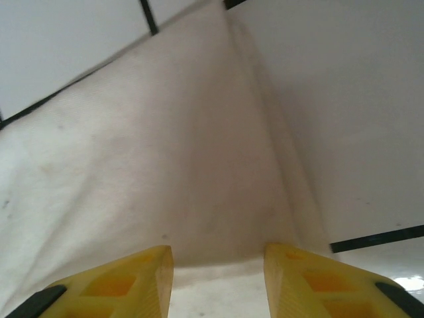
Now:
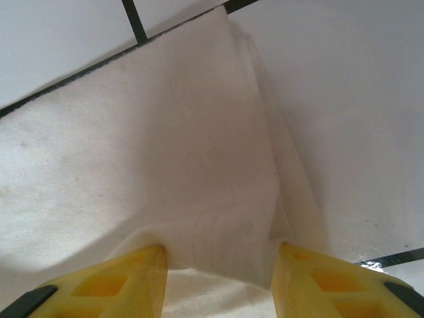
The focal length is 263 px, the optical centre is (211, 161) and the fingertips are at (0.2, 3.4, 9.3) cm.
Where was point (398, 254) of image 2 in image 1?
[392, 232]
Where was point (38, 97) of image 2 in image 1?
[70, 86]
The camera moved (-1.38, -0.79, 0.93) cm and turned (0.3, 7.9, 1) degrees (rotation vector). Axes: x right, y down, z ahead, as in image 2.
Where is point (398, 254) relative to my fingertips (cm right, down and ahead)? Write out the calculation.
Match in image 1: (392, 232)
Lens distortion: small
With the camera's turn undone = (392, 232) rotated by (-0.3, -7.9, -1) degrees = (344, 225)
Parallax in x = 344 - 398 = -54 px
Pixels from centre = 344 - 211 = 133 px
Depth = (focal length * move right - pixels from centre * move ahead) / parallax = (263 * (-1.38) - 133 * 0.93) / (-54) = (-362.94 - 123.69) / (-54) = -486.63 / (-54) = 9.0 cm
Right of the camera = (x - centre x) * depth / focal length = (398 - 211) * 9.0 / 263 = 6.4 cm
Down from the camera = (y - centre y) * depth / focal length = (254 - 161) * 9.0 / 263 = 3.2 cm
From the fingertips = (right, down, depth) - fingertips = (6.4, 3.2, 9.0) - (0.2, 3.4, 9.3) = (6.2, -0.2, -0.3) cm
If I closed now, would that point be between the fingertips? no
